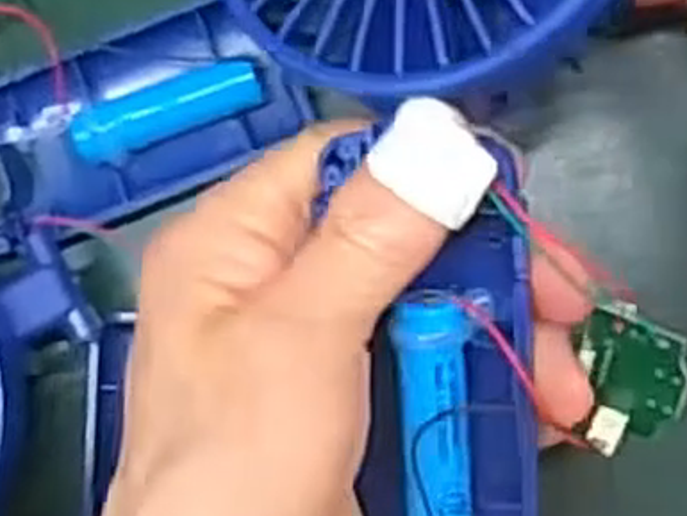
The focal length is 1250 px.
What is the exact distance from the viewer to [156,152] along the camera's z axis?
0.326 meters

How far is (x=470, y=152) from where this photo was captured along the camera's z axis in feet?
0.748

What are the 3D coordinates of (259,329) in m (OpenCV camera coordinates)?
(-0.014, 0.012, 0.222)

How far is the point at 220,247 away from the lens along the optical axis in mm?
238

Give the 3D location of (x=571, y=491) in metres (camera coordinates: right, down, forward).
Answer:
(0.058, 0.058, 0.316)

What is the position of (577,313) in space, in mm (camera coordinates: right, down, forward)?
(46, 11, 241)

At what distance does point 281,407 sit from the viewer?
8.77 inches

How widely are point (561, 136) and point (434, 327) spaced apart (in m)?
0.090

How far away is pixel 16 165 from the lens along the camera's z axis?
0.334m

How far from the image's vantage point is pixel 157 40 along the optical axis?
0.323 m

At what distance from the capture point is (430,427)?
9.98 inches

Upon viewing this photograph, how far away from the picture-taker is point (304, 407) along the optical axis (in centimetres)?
22.5

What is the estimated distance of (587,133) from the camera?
31.6cm

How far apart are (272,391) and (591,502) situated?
126 mm

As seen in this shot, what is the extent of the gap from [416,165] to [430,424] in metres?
0.056

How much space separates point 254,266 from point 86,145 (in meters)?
0.103
